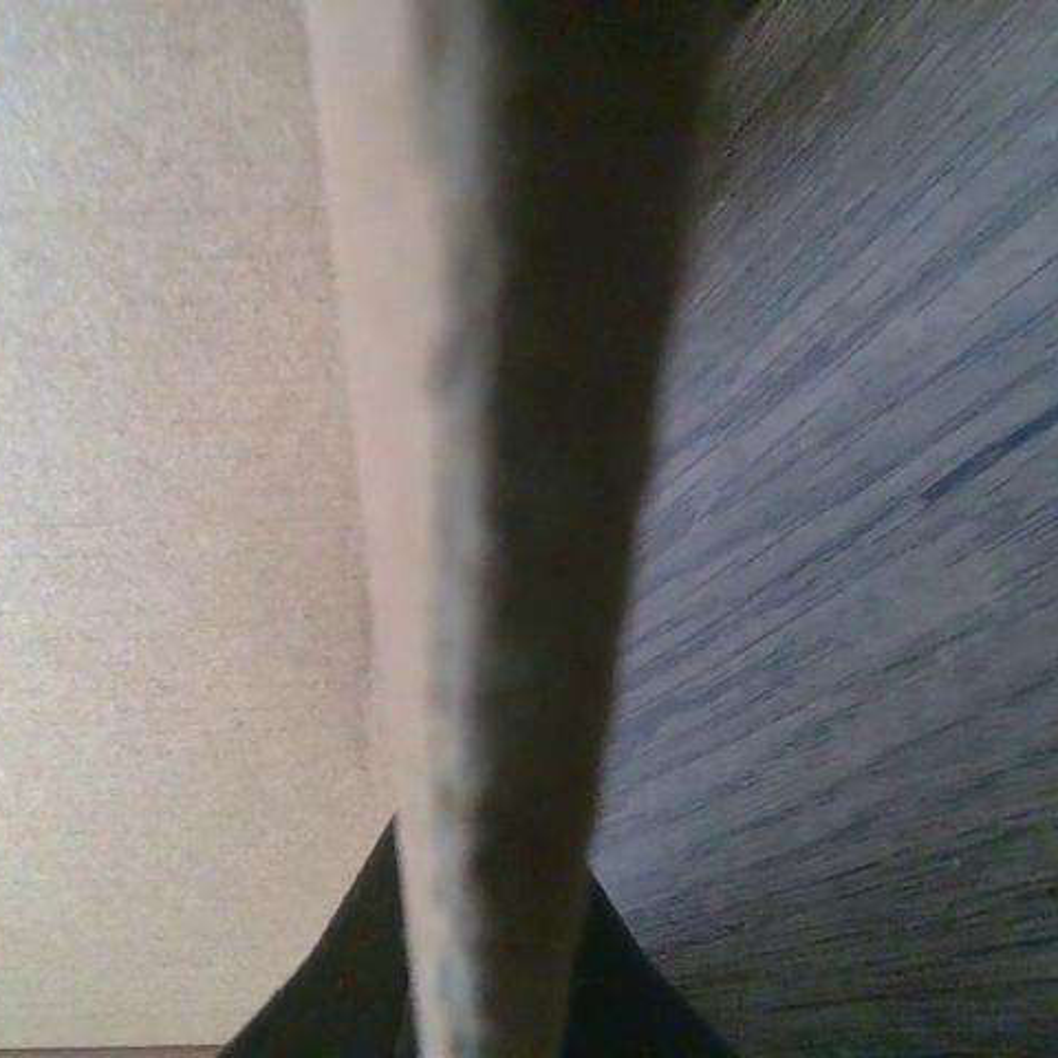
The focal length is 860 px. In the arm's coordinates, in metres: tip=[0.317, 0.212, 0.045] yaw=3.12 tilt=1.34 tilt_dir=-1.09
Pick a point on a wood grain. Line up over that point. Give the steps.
Wood grain: pixel (887, 825)
Spot straight below the gripper: (726, 871)
Error right in the image ~ 0.025 m
Error up in the image ~ 0.001 m
Image right, in the arm's axes = (cos(yaw), sin(yaw)) = (cos(3.12), sin(3.12)) = (-1.000, 0.022)
Image up, in the arm's axes = (-sin(yaw), cos(yaw)) = (-0.022, -1.000)
Move = error right * image right + error up * image up = 0.025 * (-1.000, 0.022) + 0.001 * (-0.022, -1.000) = (-0.025, 0.000) m
Target = tip + move = (0.317, 0.212) + (-0.025, 0.000) = (0.292, 0.212) m
Distance to move = sqrt((-0.025)**2 + 0.000**2) = 0.025 m
Lined up before moving (within 0.02 m)? 0.025 >= 0.02, so no
